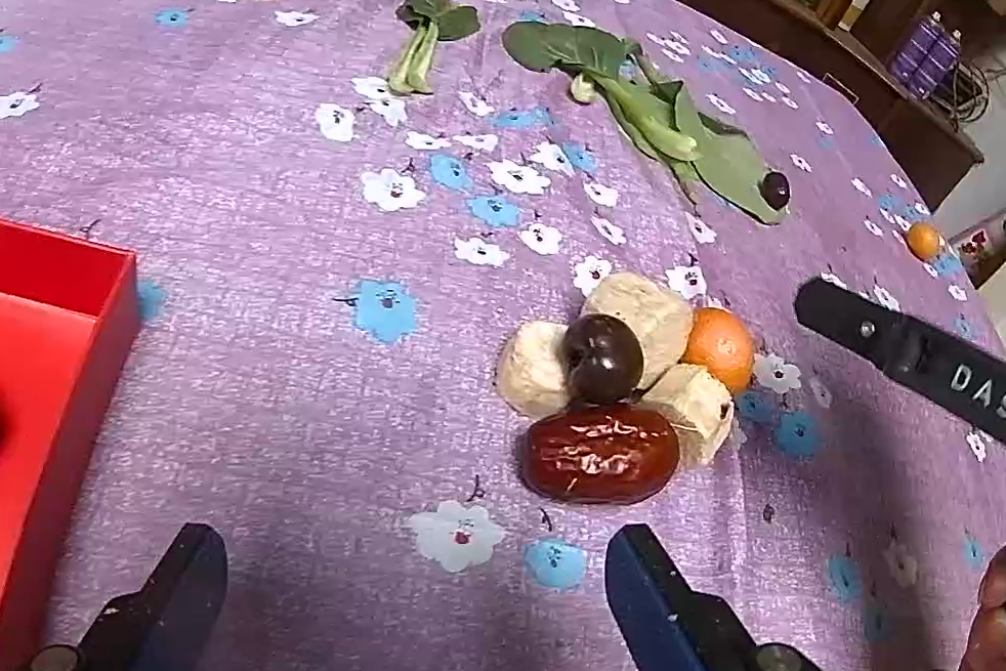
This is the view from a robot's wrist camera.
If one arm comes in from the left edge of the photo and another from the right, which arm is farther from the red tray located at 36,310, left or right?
right
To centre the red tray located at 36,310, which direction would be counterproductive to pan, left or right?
right
